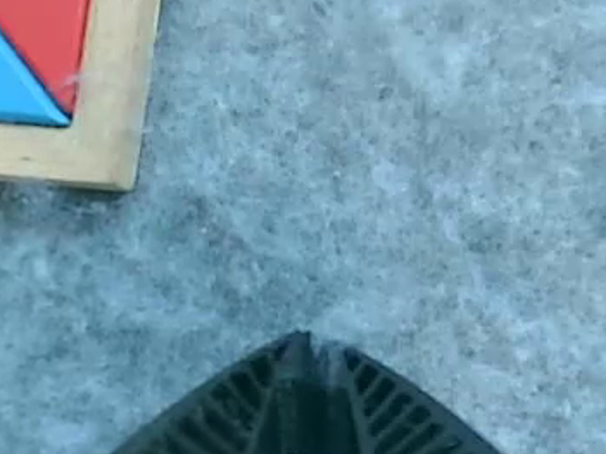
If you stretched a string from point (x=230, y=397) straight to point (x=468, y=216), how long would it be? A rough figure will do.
Roughly 5 cm.

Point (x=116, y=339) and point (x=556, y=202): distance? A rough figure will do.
~8 cm

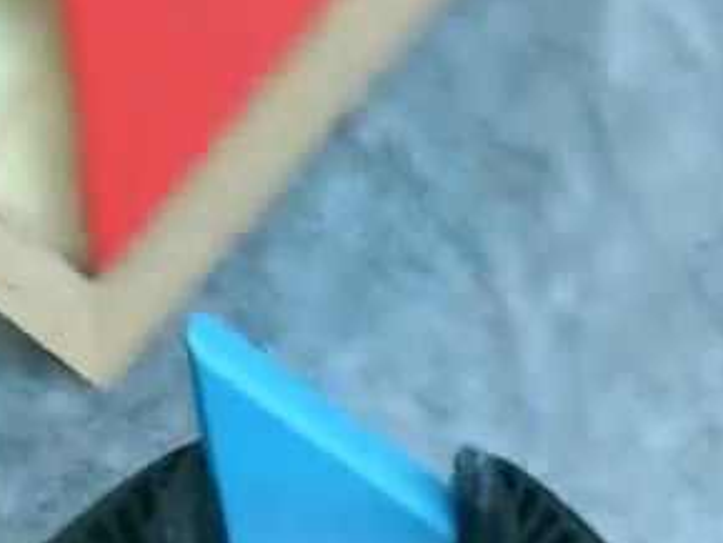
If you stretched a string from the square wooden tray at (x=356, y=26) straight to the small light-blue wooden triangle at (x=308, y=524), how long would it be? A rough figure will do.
Roughly 6 cm.

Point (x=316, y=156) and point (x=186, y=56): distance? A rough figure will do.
~2 cm

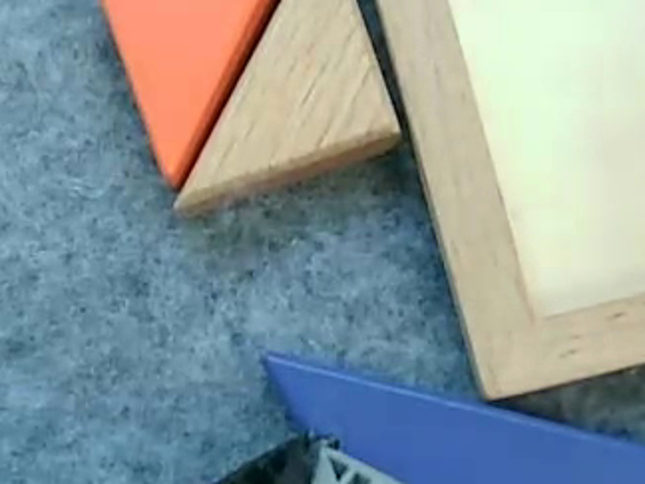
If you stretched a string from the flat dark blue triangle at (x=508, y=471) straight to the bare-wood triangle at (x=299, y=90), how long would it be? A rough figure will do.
Roughly 6 cm.

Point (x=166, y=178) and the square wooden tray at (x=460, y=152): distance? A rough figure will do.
~4 cm

